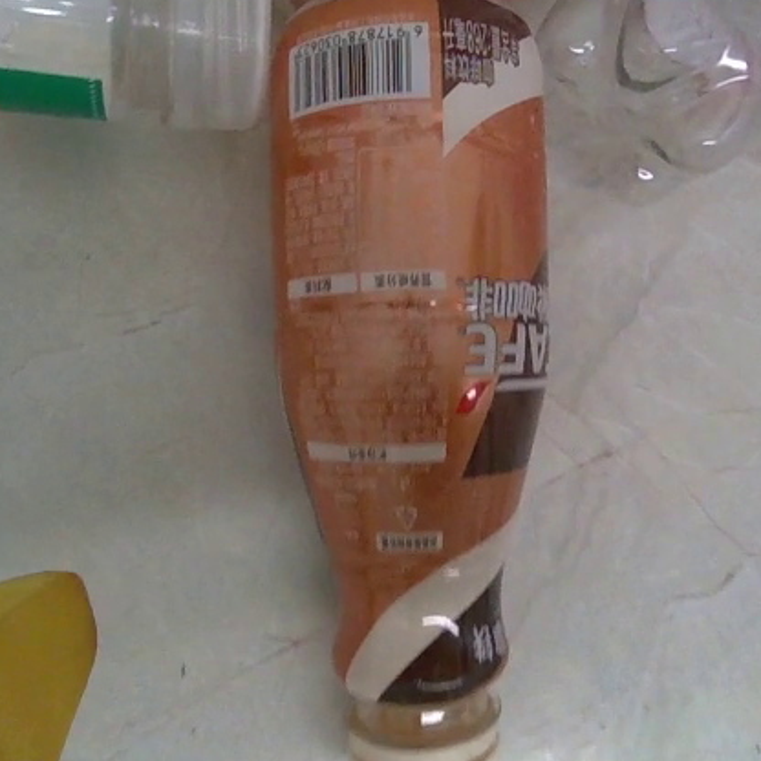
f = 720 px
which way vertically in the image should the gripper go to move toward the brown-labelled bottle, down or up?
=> Up.
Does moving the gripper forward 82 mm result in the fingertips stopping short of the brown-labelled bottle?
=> Nope.
